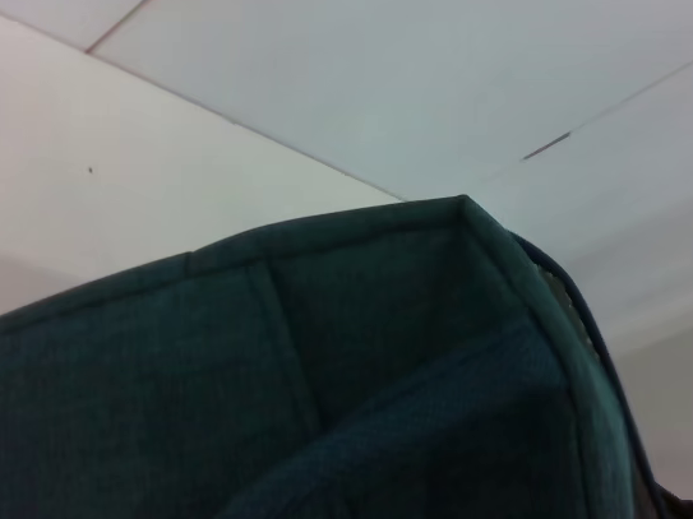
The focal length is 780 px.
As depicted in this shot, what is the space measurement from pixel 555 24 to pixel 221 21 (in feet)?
0.72

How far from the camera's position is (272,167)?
522 millimetres

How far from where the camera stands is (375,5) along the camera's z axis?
1.447 feet

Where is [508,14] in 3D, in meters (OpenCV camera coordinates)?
(0.100, -0.152, 0.481)

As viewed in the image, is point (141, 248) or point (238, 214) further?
point (238, 214)

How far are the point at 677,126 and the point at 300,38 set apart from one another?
1.318 ft

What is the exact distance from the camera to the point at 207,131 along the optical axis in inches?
18.77

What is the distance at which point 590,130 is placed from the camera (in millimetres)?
653

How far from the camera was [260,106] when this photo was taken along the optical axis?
0.50m

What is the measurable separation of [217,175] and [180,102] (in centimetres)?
4.9

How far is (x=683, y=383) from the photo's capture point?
1.64 metres

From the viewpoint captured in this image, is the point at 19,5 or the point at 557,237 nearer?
the point at 19,5

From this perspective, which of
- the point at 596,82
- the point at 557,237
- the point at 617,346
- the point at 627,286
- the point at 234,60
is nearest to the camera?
the point at 234,60

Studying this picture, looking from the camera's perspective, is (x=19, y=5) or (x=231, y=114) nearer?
(x=19, y=5)

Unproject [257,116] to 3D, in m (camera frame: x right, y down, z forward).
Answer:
(-0.058, -0.093, 0.507)

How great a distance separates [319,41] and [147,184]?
0.440 feet

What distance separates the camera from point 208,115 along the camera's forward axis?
0.49 m

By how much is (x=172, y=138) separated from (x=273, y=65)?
0.07 meters

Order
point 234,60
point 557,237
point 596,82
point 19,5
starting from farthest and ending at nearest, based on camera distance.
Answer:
point 557,237 > point 596,82 > point 234,60 > point 19,5

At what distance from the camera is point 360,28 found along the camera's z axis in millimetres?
455

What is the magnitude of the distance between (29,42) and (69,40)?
0.080 feet

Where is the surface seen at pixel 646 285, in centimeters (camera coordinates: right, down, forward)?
(44.8, 3.8, 116.5)

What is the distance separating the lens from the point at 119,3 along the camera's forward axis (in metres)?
0.39
